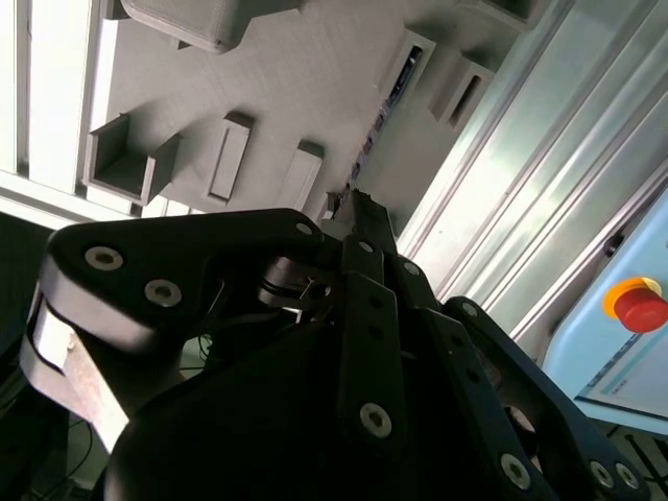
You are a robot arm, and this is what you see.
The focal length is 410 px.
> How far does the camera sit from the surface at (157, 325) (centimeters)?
Maybe 6.8 centimeters.
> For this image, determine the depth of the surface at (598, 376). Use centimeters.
32.5 centimeters or so.
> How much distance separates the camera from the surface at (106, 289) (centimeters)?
I'd say 6.9 centimeters.
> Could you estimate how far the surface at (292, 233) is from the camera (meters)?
0.109 meters.
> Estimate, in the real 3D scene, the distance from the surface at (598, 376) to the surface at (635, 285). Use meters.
Roughly 0.094 meters.
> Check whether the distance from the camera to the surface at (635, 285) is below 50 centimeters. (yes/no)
Yes.
